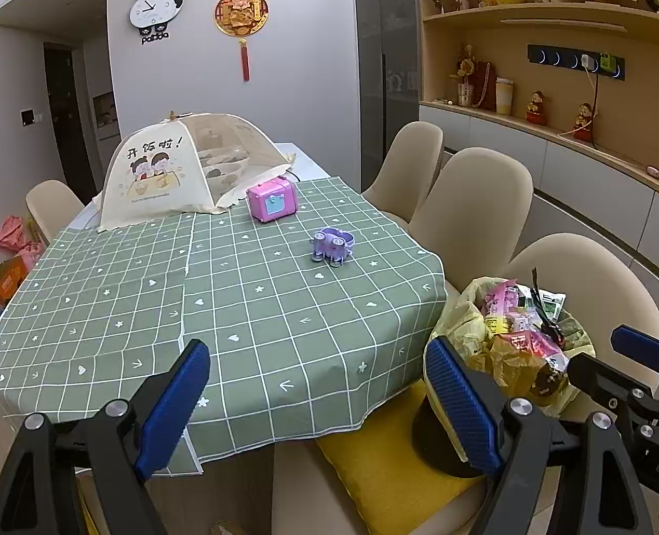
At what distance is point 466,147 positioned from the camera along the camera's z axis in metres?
1.214

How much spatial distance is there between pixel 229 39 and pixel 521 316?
7.527 feet

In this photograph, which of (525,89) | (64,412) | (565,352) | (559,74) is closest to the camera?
(64,412)

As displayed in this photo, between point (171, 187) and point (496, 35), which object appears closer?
point (171, 187)

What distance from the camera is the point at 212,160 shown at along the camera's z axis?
3.300 feet

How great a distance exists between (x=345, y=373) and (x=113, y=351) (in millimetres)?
329

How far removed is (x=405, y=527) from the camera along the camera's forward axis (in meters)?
0.374

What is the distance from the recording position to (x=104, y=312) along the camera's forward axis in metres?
0.443

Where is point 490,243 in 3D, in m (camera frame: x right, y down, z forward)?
(0.451, -0.065, 0.810)

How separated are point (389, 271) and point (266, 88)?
1.996 m

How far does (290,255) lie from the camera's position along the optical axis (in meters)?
0.577

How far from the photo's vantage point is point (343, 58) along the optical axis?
197.1 centimetres

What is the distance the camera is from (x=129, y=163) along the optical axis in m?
0.732

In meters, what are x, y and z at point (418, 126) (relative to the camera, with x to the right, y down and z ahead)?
(0.394, -0.612, 1.256)

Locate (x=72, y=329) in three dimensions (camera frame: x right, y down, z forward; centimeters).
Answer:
(-43.0, 10.8, 39.9)

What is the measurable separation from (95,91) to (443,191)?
15.053 ft

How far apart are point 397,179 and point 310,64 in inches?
50.25

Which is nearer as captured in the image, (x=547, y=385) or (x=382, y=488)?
(x=547, y=385)

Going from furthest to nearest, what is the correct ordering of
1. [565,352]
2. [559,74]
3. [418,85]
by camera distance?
[418,85] > [559,74] > [565,352]

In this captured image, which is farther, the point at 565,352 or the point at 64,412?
the point at 565,352

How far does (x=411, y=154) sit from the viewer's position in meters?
1.266

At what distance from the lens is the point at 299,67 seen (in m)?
1.939

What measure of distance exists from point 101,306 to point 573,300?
2.568 ft
